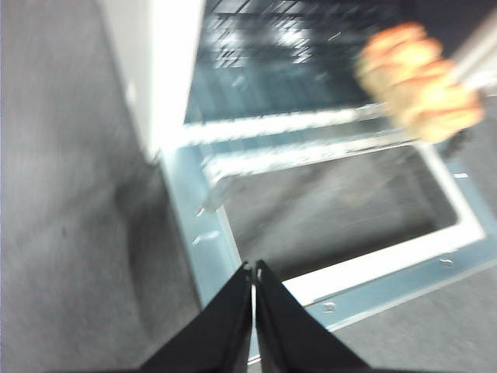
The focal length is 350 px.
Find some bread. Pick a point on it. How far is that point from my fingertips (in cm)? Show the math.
Where the fingertips would meet: at (254, 258), depth ≈ 13.3 cm
Bread: at (420, 81), depth ≈ 27.8 cm
Forward = object depth − fingertip depth = 27.8 − 13.3 = 14.5 cm
Right of the fingertips ≈ 13.0 cm
Down from the fingertips ≈ -11.0 cm
Straight-line distance = √(forward² + right² + down²) = √(14.5² + 13.0² + (-11.0)²) = 22.4 cm
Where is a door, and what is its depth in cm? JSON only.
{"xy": [387, 268], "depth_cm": 28.2}
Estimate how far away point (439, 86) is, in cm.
27.4
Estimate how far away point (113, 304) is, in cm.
25.0
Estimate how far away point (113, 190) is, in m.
0.289
